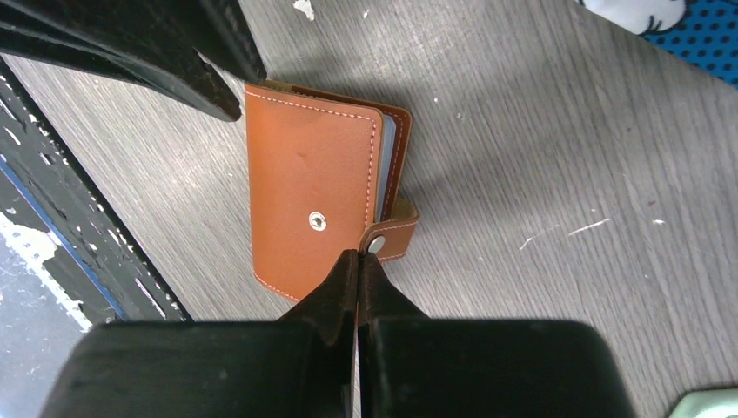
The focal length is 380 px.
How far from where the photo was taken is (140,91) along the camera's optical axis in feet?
0.668

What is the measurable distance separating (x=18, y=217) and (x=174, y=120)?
0.189m

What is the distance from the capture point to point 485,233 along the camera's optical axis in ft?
0.584

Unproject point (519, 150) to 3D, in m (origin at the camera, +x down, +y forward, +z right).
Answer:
(-0.026, 0.157, 0.065)

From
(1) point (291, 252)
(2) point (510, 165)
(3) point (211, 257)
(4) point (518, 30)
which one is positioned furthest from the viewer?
(3) point (211, 257)

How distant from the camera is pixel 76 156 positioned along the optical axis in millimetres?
242

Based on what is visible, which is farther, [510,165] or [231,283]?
[231,283]

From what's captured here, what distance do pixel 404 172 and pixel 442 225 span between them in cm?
3.2

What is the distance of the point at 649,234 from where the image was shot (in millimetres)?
155

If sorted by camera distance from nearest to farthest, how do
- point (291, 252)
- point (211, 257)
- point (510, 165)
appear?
point (510, 165) < point (291, 252) < point (211, 257)

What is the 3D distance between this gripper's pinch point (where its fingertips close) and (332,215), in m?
0.024

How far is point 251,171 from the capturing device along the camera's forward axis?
0.177 m

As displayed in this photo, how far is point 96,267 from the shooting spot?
0.948 ft

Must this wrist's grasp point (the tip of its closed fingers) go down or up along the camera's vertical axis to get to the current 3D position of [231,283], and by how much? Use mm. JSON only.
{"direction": "down", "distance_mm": 28}

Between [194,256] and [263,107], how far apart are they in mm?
137

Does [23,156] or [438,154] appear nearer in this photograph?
[438,154]

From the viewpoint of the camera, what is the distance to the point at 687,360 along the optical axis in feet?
0.572

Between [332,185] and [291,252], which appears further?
[291,252]

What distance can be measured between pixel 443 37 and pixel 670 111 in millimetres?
87

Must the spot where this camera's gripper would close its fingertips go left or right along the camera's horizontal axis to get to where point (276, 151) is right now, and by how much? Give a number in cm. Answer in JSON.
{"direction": "left", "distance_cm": 3.5}

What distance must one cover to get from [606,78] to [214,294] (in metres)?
0.252

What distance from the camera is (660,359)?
0.178 m

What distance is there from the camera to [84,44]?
0.091 meters

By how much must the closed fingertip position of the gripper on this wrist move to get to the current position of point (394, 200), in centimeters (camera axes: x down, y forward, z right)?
(-2.4, 2.7, 1.7)

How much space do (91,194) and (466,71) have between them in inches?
9.97

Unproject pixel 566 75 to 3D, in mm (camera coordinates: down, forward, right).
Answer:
(-52, 140, 76)

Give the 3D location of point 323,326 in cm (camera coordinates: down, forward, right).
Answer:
(2.3, 7.7, -0.8)
